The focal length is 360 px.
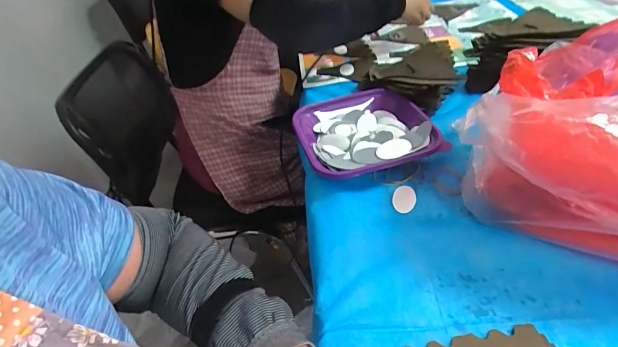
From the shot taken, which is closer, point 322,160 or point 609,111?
point 609,111

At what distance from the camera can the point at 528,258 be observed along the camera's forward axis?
0.375m

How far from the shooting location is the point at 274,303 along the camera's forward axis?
0.332 metres

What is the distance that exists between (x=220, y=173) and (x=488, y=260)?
0.625 m

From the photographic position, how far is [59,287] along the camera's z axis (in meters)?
0.232

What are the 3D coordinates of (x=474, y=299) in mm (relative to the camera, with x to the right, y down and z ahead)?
(163, 125, 352)

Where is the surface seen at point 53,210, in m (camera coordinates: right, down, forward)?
(-0.187, 0.027, 0.262)

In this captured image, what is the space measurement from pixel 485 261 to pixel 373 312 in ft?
0.445

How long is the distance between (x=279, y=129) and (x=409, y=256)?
1.845 ft

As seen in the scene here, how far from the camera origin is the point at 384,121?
57.8cm

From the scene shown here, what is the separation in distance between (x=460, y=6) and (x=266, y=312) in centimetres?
110.6

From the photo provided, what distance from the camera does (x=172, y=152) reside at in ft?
4.619

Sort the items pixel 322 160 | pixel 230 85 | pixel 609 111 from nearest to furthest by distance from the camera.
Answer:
pixel 609 111, pixel 322 160, pixel 230 85

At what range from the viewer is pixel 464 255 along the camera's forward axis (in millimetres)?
389

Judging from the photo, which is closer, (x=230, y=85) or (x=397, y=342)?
(x=397, y=342)

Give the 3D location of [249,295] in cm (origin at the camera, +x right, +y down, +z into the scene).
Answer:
(-5.4, 11.2, 32.6)

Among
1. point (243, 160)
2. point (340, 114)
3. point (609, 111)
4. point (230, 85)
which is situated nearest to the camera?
point (609, 111)

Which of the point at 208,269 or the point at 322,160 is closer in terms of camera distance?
the point at 208,269

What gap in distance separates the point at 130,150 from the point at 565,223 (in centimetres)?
122.1

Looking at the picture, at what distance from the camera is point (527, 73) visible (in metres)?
0.394

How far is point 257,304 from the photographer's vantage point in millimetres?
318

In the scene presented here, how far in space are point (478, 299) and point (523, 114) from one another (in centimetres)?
18.2

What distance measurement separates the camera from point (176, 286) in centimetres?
34.6
